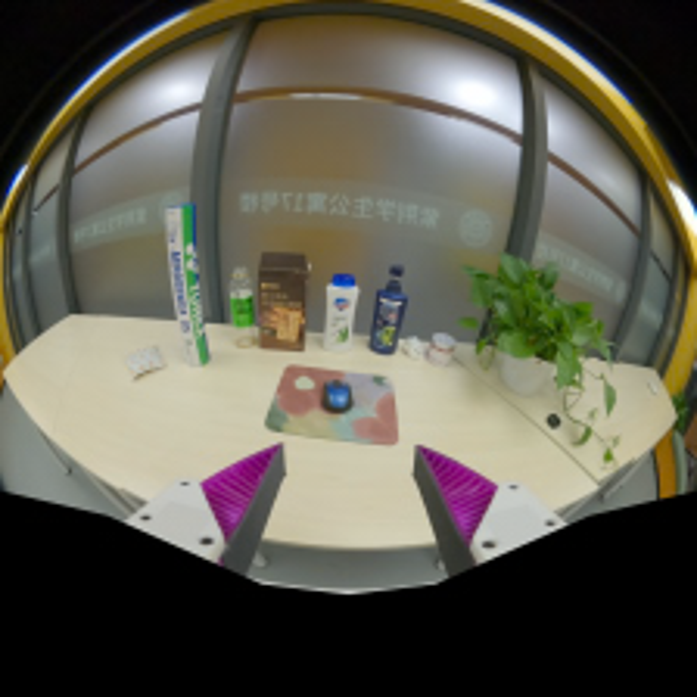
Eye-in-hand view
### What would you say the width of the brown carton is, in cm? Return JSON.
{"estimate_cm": 10.8}

